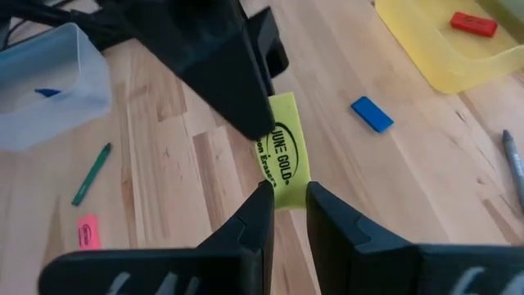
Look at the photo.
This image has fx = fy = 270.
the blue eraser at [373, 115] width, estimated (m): 0.024
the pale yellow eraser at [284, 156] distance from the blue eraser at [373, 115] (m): 0.223
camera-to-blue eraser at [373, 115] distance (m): 0.305
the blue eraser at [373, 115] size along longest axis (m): 0.050
